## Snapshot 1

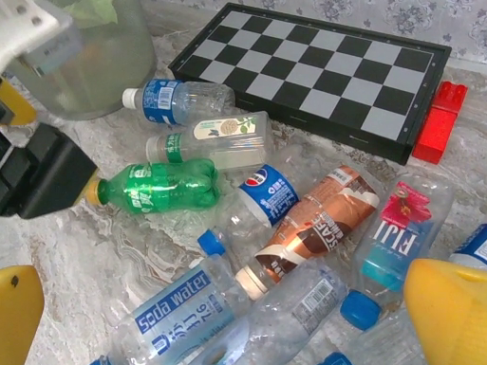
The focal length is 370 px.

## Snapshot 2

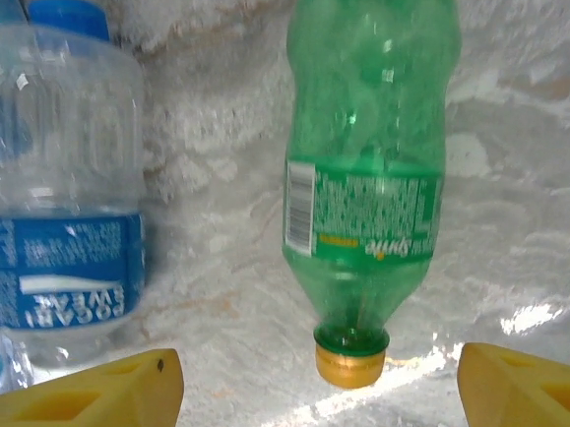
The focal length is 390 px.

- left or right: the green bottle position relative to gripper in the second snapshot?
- Right.
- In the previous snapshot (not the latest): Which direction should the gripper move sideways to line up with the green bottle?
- Left.
